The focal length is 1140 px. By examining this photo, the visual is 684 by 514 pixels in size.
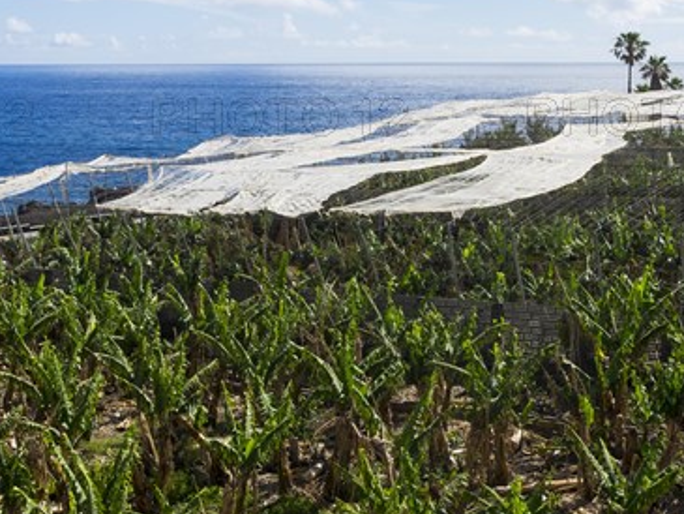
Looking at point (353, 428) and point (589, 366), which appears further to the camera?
point (589, 366)

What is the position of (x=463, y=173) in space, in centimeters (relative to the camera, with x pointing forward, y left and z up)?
(2475, -265, 182)

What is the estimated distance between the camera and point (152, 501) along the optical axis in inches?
496

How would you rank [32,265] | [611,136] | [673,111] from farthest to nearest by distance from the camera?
[673,111] → [611,136] → [32,265]

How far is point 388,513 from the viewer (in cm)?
876

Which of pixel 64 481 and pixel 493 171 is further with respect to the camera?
pixel 493 171

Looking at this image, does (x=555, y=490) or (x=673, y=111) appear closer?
(x=555, y=490)

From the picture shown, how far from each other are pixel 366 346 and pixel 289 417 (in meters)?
7.09

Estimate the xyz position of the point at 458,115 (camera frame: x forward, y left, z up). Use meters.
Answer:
(40.65, -4.16, 5.07)

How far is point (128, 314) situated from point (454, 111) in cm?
2769

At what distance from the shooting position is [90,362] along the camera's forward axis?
16.5m

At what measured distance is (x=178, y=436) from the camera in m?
14.4

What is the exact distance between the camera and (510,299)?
19634 millimetres

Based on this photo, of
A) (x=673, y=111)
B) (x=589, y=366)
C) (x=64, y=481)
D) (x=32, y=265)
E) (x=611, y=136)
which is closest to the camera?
(x=64, y=481)

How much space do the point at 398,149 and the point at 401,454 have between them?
20.4m

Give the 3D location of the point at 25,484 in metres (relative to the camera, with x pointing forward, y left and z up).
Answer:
(10.16, 2.81, -2.02)

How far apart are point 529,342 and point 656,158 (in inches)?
940

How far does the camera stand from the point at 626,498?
932cm

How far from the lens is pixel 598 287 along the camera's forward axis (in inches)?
711

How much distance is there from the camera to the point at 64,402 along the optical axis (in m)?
11.7

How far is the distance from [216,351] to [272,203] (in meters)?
7.79

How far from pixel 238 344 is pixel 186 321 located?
11.9 ft

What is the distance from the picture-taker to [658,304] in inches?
530
